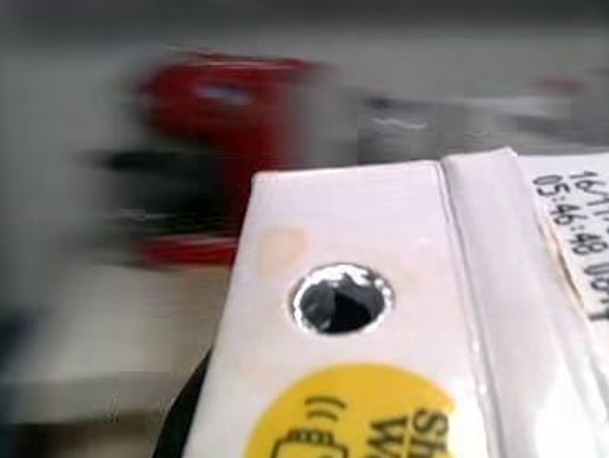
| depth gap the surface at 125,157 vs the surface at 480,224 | 33.9 inches. |
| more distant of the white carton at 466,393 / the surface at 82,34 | The surface at 82,34. |
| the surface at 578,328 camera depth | 2.5 inches. |
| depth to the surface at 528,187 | 3.0 inches. |
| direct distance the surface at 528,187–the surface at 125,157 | 35.5 inches. |
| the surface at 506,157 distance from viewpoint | 3.2 inches. |
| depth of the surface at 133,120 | 34.8 inches. |
